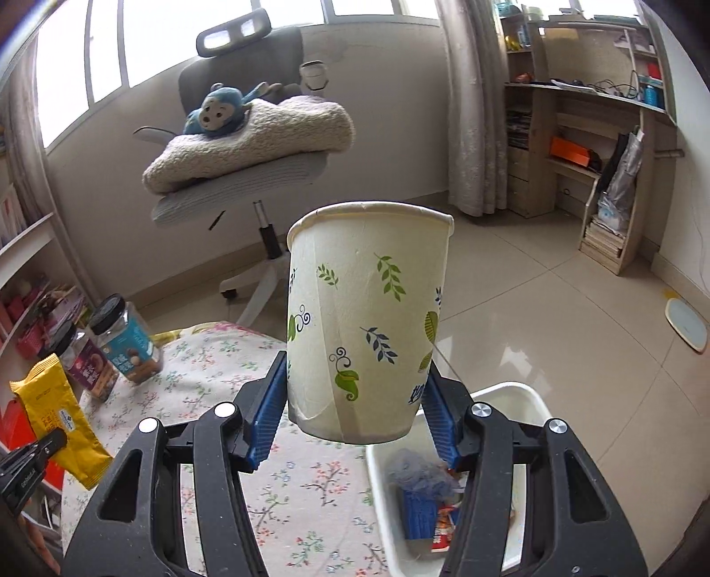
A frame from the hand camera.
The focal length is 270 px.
In camera-relative terms, what left/right, up/down and forward/back movement carries the white bin at x=518, y=401 to the position of the paper cup at x=368, y=265? Use mm. -> 213 millimetres to the left, 155 millimetres up and 210 millimetres back
Does the paper cup measure over 100 millimetres across? -> no
Imagine someone sliding the white bin at x=518, y=401 over to the floral cloth at x=309, y=497. Right or left, in the image? -> left
Camera-relative depth: does the floral cloth at x=309, y=497 move closer or farther to get to the paper cup? -> closer
